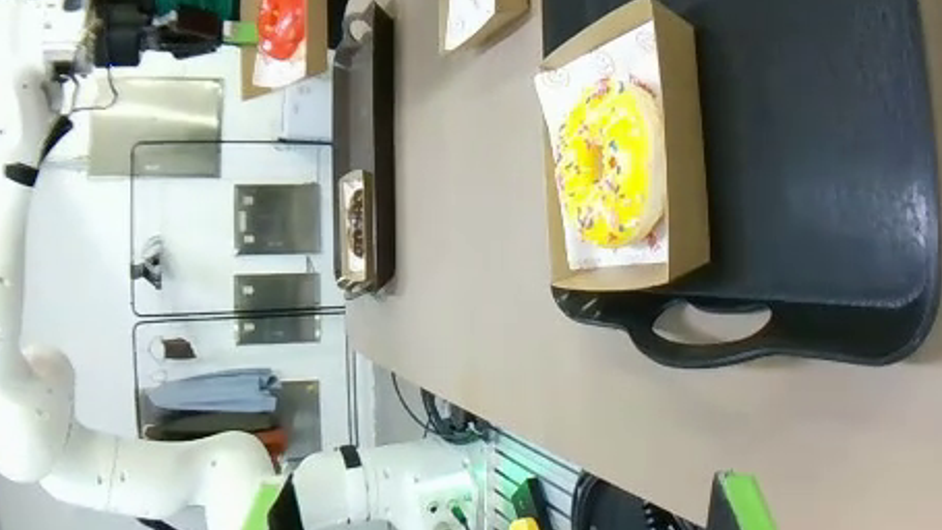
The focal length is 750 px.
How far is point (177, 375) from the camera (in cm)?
415.9
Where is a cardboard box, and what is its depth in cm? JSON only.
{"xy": [678, 61], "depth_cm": 36.4}
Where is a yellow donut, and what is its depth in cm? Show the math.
Position in the image: (613, 139)
Opposite edges: (606, 79), (613, 247)
Size in pixels = √((613 - 606)² + (247 - 79)²) = 168 px
Real size ≈ 9.3 cm
Depth = focal length × real size / size in pixels = 750 × 9.3 / 168 = 41.5 cm
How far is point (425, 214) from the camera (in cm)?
83.2
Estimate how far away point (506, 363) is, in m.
0.63
